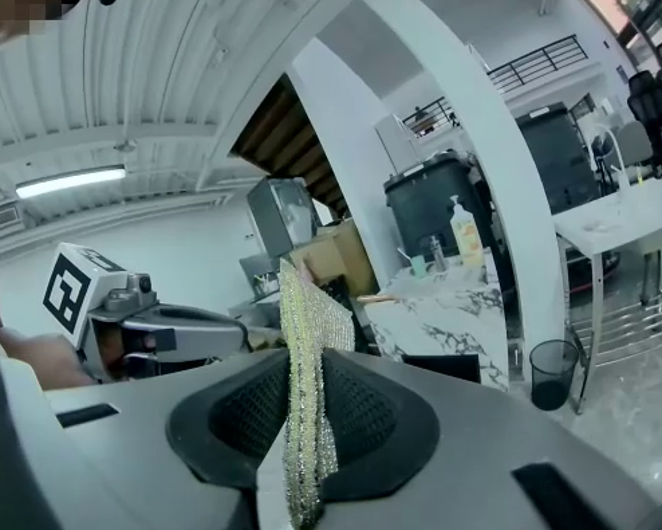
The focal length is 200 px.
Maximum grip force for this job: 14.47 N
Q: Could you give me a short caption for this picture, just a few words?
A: Gripper holding a sparkly strip indoors
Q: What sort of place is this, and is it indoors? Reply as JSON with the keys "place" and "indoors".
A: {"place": "large white room with a ribbed ceiling and an upper level", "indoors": true}
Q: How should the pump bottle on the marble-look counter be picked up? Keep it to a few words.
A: Grip its body, keep it upright
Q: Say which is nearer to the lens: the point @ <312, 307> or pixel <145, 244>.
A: the point @ <312, 307>
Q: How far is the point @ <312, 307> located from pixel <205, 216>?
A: around 3.96 m
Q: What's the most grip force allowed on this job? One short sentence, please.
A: The maximum grip force is 14.47 N.
